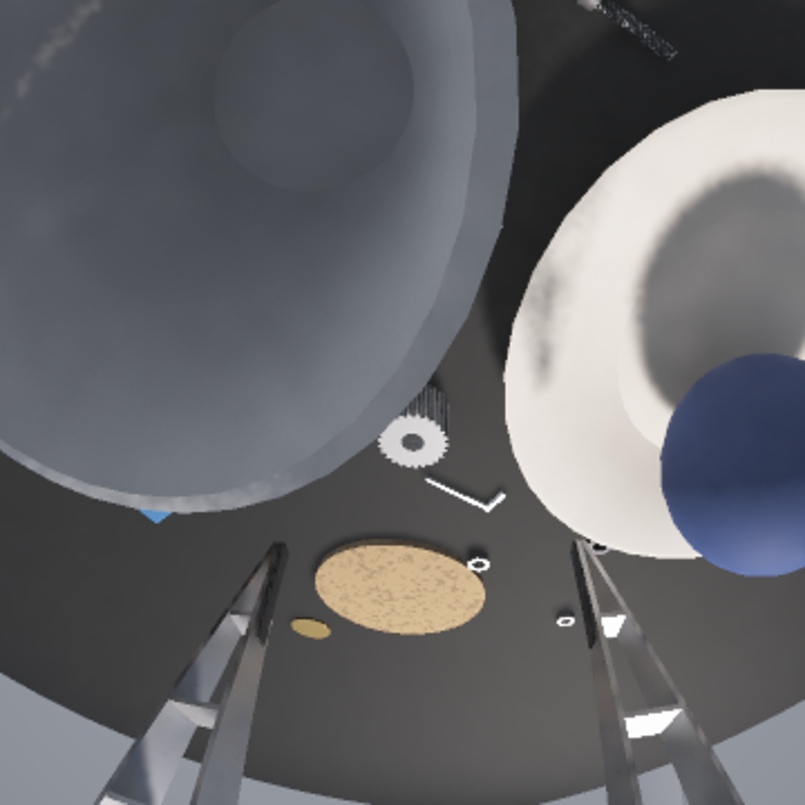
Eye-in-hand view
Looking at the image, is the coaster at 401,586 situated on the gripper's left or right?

left

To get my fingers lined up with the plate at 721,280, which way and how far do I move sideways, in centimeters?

9.4 cm right

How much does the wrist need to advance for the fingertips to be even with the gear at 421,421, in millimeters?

36 mm

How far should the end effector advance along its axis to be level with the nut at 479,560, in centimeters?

5.3 cm

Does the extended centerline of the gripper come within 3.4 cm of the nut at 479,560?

no

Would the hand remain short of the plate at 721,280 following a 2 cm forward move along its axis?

yes

